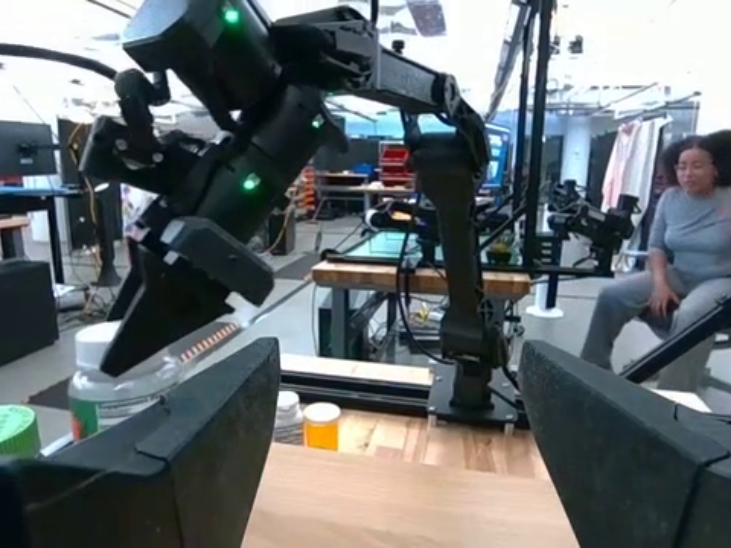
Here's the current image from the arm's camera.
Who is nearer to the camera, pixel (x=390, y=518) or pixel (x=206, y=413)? pixel (x=206, y=413)
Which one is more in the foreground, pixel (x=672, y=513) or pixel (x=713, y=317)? pixel (x=672, y=513)
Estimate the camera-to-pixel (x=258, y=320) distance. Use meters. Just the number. 3.547
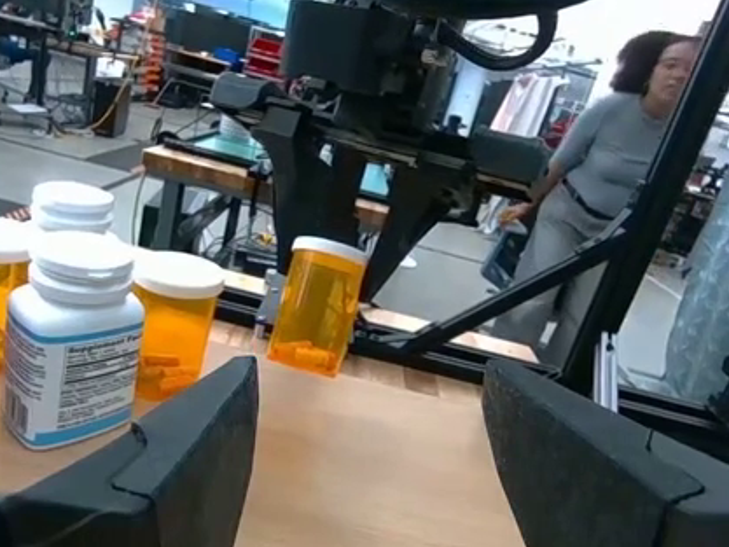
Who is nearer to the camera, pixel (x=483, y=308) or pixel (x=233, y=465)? pixel (x=233, y=465)
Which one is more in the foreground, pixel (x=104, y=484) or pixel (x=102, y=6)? pixel (x=104, y=484)
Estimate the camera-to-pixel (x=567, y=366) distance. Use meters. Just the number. 0.728
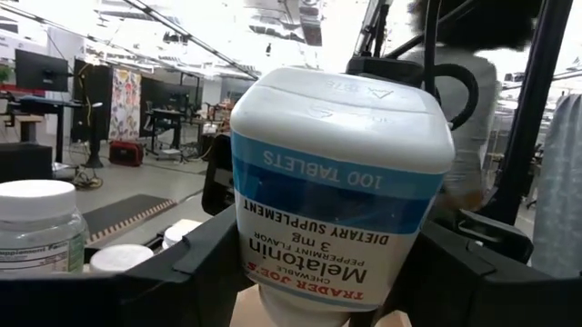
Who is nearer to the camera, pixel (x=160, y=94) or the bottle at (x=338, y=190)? bottle at (x=338, y=190)
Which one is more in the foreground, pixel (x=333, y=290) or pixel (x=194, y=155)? pixel (x=333, y=290)
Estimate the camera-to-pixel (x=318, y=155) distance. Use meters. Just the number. 0.064
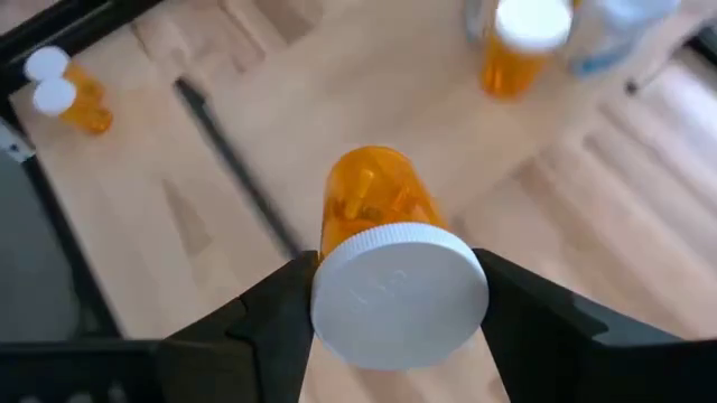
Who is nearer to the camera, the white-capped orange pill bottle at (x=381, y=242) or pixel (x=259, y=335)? pixel (x=259, y=335)
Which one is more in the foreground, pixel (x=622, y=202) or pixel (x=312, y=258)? pixel (x=312, y=258)
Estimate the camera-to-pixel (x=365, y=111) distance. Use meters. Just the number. 0.289
